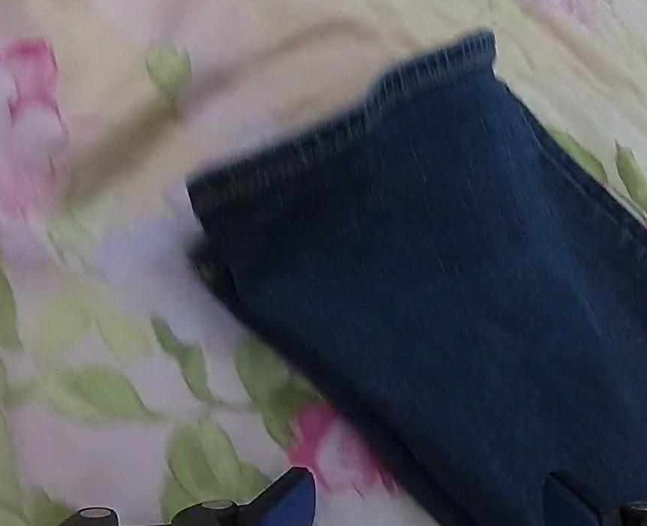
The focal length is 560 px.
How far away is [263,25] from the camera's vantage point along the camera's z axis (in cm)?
25.3

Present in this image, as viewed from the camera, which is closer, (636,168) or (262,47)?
(262,47)

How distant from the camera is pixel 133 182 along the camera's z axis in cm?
18.4

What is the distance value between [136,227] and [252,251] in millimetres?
41

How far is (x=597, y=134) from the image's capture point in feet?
1.113

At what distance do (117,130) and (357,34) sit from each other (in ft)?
0.474

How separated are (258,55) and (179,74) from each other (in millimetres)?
43

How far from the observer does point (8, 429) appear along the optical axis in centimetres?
13.1

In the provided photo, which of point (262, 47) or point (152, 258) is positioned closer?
point (152, 258)

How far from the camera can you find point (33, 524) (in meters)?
0.122

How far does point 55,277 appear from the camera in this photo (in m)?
0.156

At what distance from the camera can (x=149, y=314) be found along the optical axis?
0.164 m

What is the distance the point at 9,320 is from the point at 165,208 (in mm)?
65

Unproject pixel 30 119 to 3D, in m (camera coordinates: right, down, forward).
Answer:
(-0.104, -0.052, 0.172)

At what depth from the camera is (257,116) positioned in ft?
0.739

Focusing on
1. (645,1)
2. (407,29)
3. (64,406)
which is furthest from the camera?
(645,1)

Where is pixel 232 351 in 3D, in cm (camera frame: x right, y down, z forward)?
(-2.8, 2.6, 16.8)

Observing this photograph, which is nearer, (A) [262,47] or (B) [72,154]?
(B) [72,154]

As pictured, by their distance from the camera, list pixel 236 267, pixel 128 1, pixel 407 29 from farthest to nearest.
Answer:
pixel 407 29 → pixel 128 1 → pixel 236 267

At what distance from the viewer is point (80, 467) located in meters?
0.135

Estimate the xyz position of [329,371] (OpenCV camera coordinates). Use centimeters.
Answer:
(0.1, 3.3, 16.9)

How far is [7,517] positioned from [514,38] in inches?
15.10

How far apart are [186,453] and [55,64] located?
148mm
